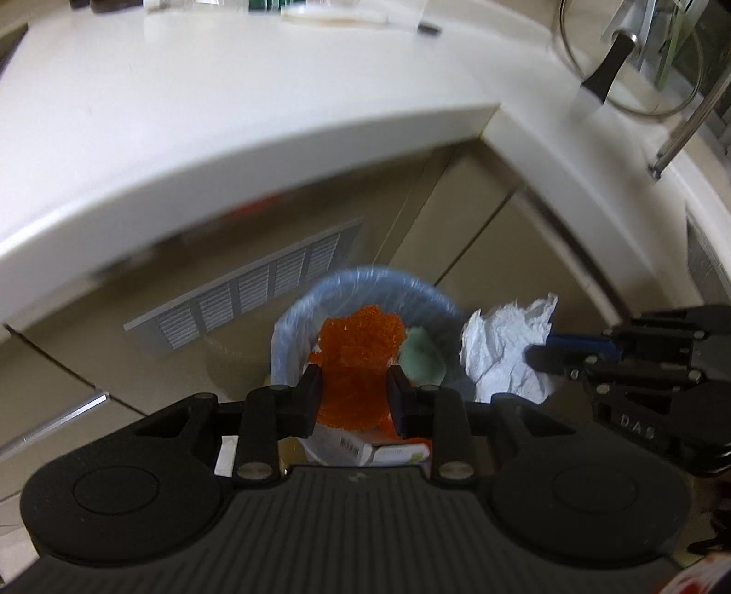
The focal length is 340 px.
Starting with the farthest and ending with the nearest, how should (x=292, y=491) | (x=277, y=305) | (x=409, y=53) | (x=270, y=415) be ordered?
(x=277, y=305) → (x=409, y=53) → (x=270, y=415) → (x=292, y=491)

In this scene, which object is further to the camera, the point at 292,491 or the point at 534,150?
the point at 534,150

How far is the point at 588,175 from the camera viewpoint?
220 mm

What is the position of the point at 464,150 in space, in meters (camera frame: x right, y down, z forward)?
(0.098, -0.143, 0.305)

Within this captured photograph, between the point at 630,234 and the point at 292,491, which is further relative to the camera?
the point at 630,234

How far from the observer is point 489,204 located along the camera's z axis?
12.31 inches

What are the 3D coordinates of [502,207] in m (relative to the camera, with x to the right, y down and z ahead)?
(0.132, -0.085, 0.303)

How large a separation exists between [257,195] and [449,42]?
309 millimetres

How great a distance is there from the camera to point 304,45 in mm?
195

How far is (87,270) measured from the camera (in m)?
0.114

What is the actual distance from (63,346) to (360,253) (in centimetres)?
30.5

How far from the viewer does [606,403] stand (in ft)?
0.414

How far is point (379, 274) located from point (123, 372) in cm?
29.4

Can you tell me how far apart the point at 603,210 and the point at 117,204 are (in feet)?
0.963

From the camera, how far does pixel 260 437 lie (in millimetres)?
74

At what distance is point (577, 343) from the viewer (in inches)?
7.04

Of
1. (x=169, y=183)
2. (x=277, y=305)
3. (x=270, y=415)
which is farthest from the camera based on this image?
(x=277, y=305)

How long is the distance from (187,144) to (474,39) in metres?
0.433

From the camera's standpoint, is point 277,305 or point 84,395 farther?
point 277,305

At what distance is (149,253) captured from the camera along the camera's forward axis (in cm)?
16.7

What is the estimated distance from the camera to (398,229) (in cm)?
39.1

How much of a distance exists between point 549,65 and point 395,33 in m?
0.410

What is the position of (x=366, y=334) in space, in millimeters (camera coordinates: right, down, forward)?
(1, 18, 165)
